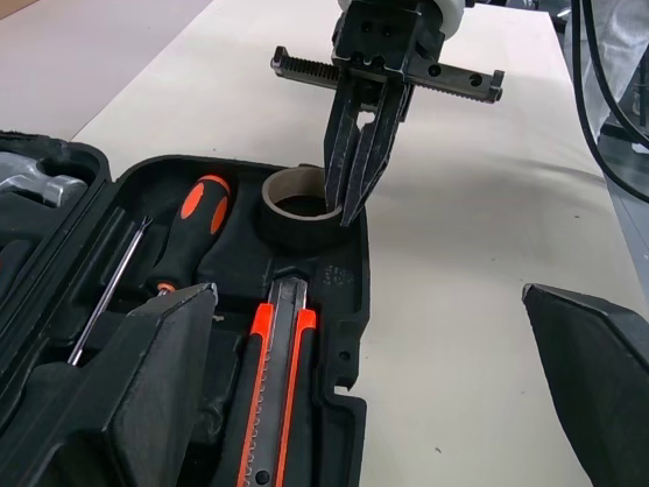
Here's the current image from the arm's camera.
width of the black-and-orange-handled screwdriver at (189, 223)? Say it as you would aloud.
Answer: Two centimetres
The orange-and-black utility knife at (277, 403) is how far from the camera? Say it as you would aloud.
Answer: Nineteen centimetres
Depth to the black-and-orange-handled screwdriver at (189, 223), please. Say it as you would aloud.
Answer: Twenty-four centimetres
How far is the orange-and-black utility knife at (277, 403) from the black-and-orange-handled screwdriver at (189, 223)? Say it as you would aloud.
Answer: Eleven centimetres
